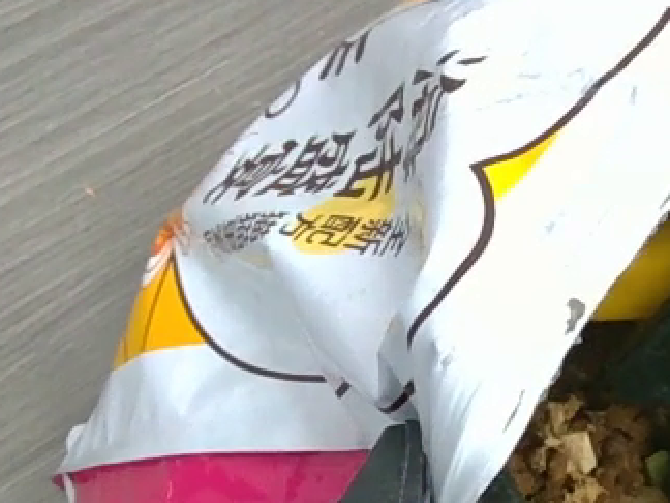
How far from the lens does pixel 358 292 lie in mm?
158

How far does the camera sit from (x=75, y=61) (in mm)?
414

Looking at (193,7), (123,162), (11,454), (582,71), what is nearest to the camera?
(582,71)

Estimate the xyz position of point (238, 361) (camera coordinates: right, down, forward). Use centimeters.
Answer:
(-1.9, 2.3, 18.6)

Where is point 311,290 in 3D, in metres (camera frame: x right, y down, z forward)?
(-0.004, 0.008, 0.168)

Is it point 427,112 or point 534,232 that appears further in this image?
point 427,112

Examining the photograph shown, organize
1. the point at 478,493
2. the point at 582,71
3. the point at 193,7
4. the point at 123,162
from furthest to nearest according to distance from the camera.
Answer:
the point at 193,7, the point at 123,162, the point at 582,71, the point at 478,493

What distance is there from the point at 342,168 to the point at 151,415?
2.62 inches

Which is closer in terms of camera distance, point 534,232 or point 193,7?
point 534,232

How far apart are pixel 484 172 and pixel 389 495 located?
57 millimetres

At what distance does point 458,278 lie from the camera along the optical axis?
4.97 inches

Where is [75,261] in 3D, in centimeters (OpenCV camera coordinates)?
(-10.5, 0.5, 38.4)

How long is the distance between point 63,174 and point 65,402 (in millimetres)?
97

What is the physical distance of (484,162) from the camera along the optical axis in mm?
143

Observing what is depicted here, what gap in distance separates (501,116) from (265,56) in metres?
0.292

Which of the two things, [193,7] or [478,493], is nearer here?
[478,493]

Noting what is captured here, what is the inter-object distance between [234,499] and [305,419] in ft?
0.078

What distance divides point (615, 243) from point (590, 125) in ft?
0.089

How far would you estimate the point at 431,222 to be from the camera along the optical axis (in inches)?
5.59

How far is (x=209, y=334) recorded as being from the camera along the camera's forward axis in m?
0.194

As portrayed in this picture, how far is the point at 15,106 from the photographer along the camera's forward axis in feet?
1.323

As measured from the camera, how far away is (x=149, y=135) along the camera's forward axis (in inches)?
16.04

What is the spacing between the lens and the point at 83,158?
1.311ft
